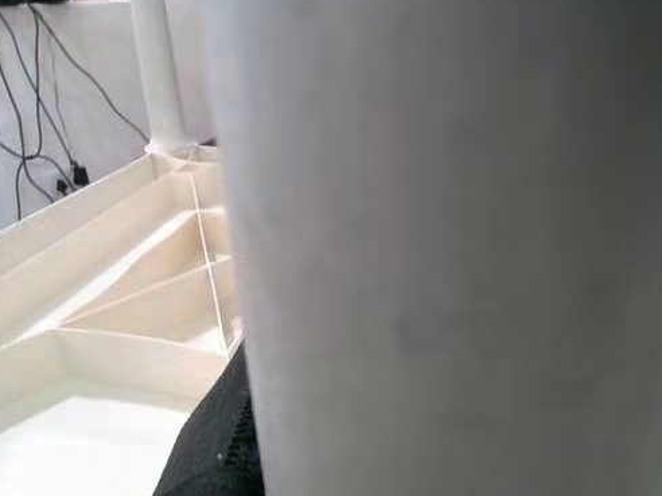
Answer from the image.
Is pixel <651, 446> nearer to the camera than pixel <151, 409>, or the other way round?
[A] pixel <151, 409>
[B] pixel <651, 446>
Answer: B
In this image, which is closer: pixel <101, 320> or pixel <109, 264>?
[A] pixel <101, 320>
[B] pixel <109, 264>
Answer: A
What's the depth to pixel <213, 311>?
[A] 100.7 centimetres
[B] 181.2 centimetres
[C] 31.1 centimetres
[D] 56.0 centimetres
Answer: C
